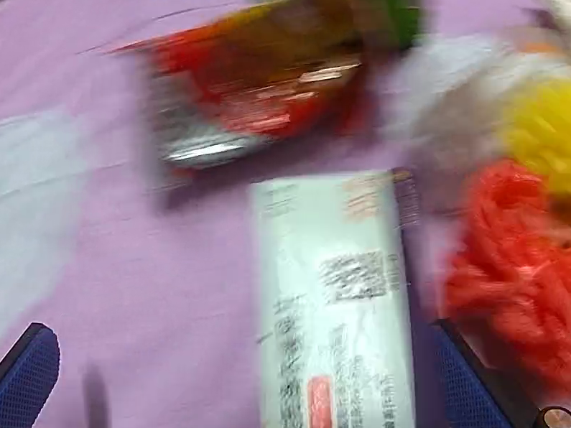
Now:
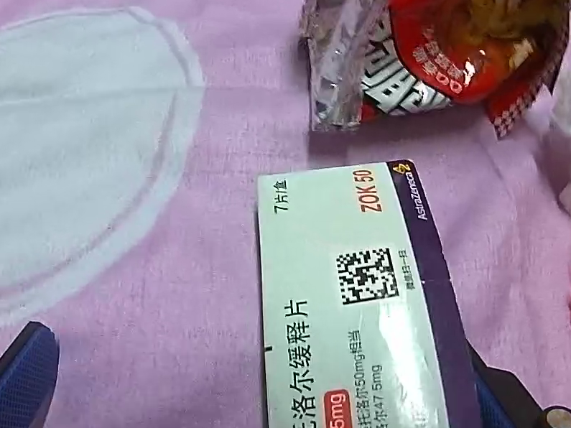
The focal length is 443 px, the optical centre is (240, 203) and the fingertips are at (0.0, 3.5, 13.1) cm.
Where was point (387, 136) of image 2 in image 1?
[233, 182]
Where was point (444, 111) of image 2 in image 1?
[277, 147]
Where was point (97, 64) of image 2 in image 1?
[14, 167]
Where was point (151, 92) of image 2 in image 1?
[48, 185]
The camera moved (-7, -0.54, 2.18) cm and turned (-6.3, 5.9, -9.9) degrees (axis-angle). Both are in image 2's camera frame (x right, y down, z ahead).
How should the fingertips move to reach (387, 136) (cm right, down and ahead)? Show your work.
Match in image 1: (233, 182)
Lens distortion: small
Without the rotation = (233, 182) rotated by (6.3, -5.9, 9.9) degrees = (195, 128)
Parallax in x = 195 - 387 = -192 px
Pixels from centre = 195 - 240 = -45 px
Depth = (focal length × move right - pixels from centre × move ahead) / parallax = (443 × (-7) - (-45) × 2.18) / (-192) = (-3101 - (-98.1)) / (-192) = -3002.9 / (-192) = 15.6 cm
Right of the camera ≈ 5.4 cm
Down from the camera ≈ -2.5 cm
From the fingertips = (right, down, depth) - fingertips = (5.4, -2.5, 15.6) - (0.0, 3.5, 13.1) = (5.4, -6.0, 2.5) cm
Would the fingertips close on that exact spot? no
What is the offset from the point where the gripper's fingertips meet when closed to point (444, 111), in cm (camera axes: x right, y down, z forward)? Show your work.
Match in image 1: (277, 147)
Lens distortion: too large to triangulate
Depth ≈ 15.7 cm
Right of the camera ≈ 8.0 cm
Down from the camera ≈ -3.6 cm
From the fingertips = (right, down, depth) - fingertips = (8.0, -3.6, 15.7) - (0.0, 3.5, 13.1) = (8.0, -7.1, 2.6) cm
Would the fingertips close on that exact spot? no
